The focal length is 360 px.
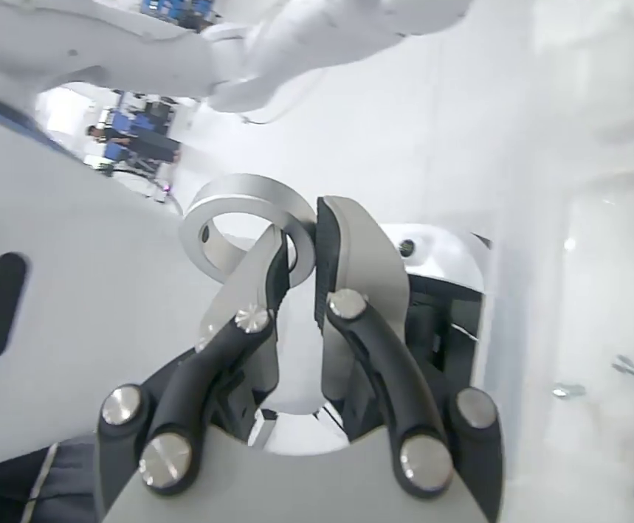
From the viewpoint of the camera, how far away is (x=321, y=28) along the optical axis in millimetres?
335

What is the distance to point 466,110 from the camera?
4.373 ft

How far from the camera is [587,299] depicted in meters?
0.310

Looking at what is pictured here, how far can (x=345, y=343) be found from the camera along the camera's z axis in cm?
8.9

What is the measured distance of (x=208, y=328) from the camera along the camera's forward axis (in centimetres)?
8.9

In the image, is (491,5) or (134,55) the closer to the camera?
(134,55)

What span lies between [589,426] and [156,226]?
399 millimetres

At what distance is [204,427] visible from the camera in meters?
0.068

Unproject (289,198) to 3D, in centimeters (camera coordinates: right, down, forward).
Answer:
(-0.7, -2.2, 12.3)

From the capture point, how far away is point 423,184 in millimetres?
1434

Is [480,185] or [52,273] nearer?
[52,273]

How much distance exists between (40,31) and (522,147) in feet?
1.577

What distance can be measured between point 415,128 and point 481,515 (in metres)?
1.657

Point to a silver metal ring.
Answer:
(242, 216)

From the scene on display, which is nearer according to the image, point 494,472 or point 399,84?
point 494,472

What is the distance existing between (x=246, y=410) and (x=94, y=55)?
37.8 cm

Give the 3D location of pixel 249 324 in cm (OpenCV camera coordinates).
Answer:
(-1.5, 1.5, 8.7)

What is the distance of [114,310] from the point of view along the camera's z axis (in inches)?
11.32
